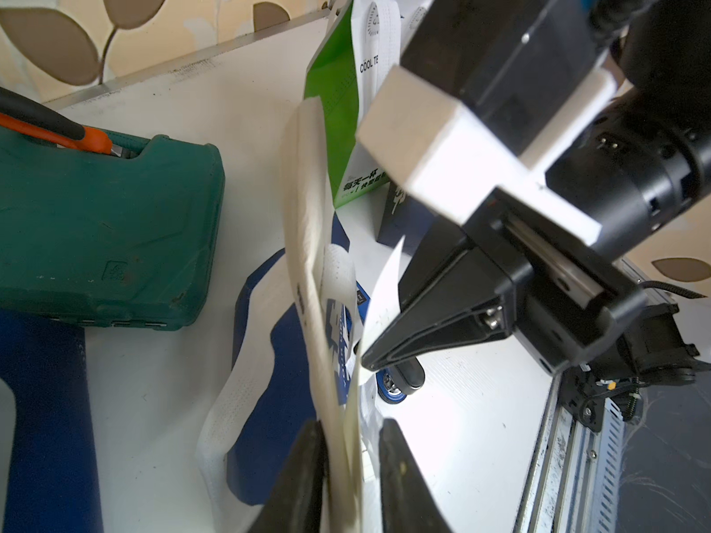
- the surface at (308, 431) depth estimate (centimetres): 8.5
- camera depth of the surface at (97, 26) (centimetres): 35.3
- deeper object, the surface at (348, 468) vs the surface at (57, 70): surface at (57, 70)
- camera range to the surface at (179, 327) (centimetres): 28.8
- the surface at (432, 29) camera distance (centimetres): 8.4
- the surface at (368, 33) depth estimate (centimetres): 25.7
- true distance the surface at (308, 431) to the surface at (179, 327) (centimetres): 25.8
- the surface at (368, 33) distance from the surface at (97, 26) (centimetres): 34.4
